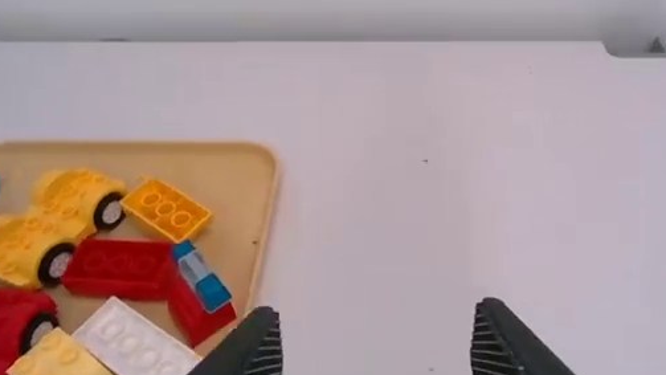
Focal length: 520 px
Is the yellow brick seen at (56, 373) within a radius of 40 centimetres around the gripper fingertips? Yes
can u tell if the yellow car is left or right of gripper Left
remaining end effector advance to the yellow car? 19.8 centimetres
